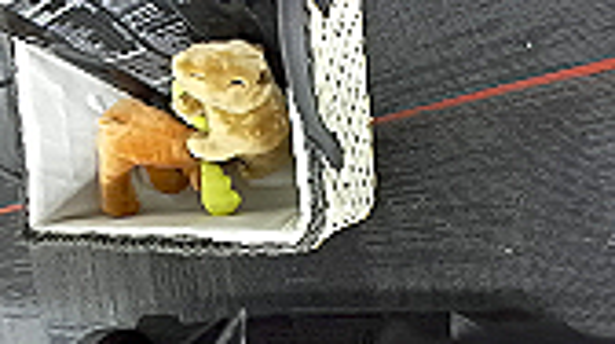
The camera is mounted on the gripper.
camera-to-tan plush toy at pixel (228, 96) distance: 0.256 metres
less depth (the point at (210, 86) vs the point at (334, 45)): The point at (210, 86)
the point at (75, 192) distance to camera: 0.422 metres
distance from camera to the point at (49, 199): 0.398 metres
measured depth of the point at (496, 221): 0.334 metres
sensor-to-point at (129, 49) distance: 0.305 metres
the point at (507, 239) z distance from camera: 0.330 metres
